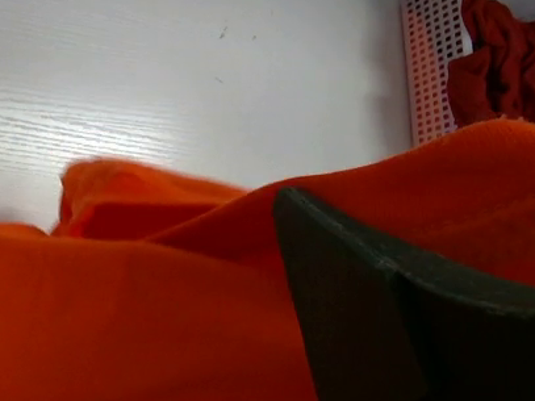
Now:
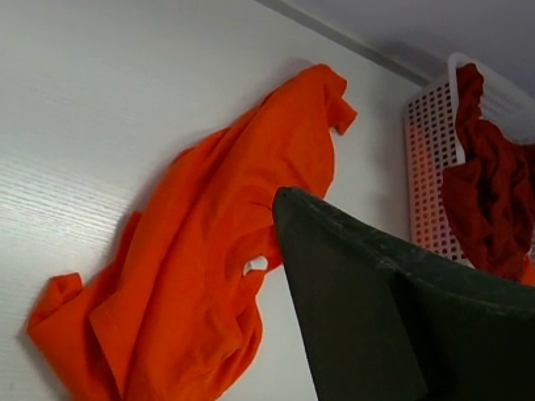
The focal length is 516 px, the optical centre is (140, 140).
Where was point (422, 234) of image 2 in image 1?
[425, 134]
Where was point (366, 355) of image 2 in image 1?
on the gripper
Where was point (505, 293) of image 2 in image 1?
on the gripper
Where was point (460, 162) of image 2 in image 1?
[467, 52]
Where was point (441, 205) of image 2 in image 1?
[445, 101]
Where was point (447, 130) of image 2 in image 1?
[451, 17]
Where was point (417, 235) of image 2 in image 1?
[419, 135]
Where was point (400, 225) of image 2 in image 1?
[400, 127]
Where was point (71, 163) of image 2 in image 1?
[28, 108]
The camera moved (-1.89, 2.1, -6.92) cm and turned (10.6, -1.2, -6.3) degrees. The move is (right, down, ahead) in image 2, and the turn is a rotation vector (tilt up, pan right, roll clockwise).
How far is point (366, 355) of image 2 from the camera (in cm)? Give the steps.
In image 1: it moves with the camera, so can't triangulate
Depth ≈ 9.2 cm
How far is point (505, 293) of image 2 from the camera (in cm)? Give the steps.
In image 1: it moves with the camera, so can't triangulate
Depth ≈ 7.1 cm
